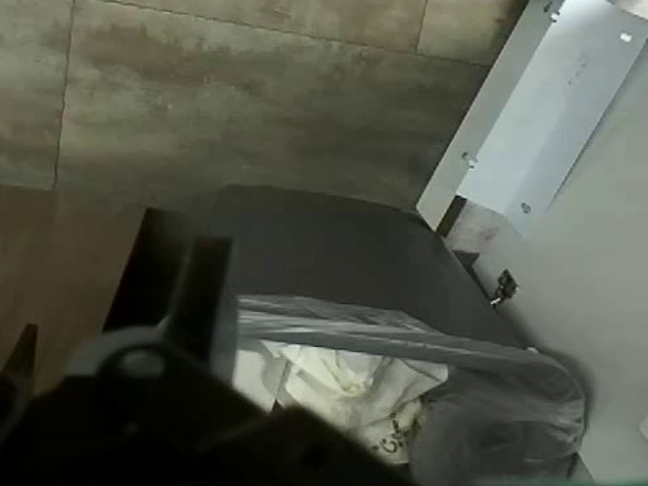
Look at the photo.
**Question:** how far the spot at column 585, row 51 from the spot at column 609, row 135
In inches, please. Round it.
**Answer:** That's roughly 4 in.

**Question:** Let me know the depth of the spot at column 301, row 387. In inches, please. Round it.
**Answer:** Somewhere near 39 in.

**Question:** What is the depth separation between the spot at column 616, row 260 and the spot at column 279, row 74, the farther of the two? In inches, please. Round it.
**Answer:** 12 in more distance.

